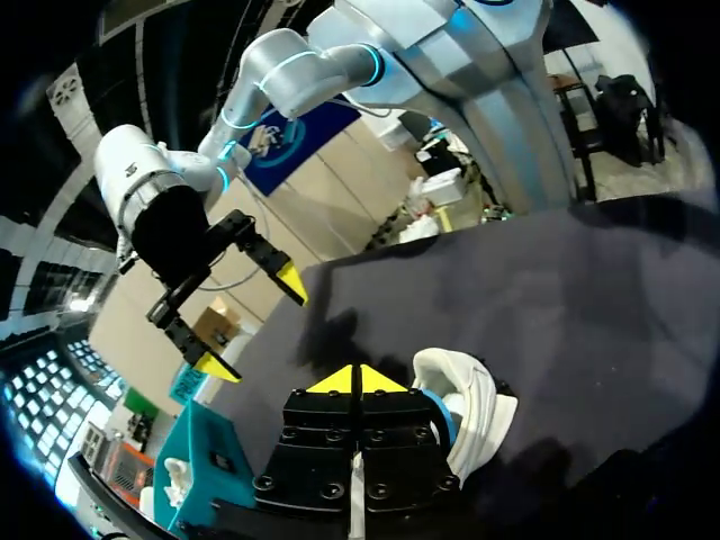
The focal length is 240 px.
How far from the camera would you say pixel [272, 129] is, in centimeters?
153.5 centimeters
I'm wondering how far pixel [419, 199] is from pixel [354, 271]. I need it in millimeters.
1977 millimeters
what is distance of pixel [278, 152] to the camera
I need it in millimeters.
1630 millimeters
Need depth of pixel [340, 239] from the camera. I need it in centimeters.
246.0 centimeters
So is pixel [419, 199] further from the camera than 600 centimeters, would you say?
no
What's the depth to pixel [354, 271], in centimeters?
67.0 centimeters
